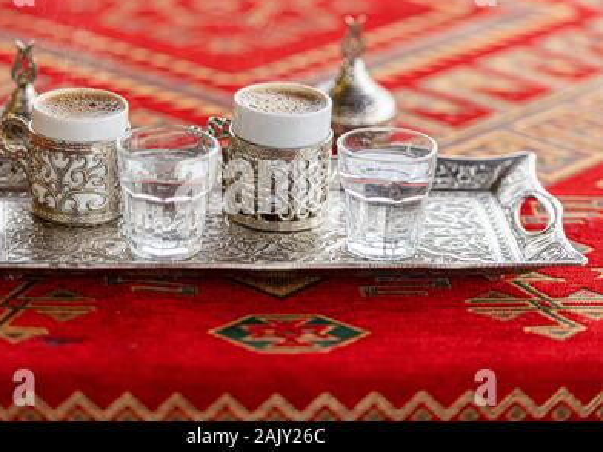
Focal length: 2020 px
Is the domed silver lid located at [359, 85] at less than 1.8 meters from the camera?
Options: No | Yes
Yes

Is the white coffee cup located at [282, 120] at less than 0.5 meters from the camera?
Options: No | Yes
No

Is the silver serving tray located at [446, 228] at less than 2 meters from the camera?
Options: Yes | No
Yes

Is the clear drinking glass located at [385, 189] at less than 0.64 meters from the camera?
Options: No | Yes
No

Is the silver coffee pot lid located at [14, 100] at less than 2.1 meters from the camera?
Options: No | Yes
Yes

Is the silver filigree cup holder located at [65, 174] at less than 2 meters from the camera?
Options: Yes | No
Yes

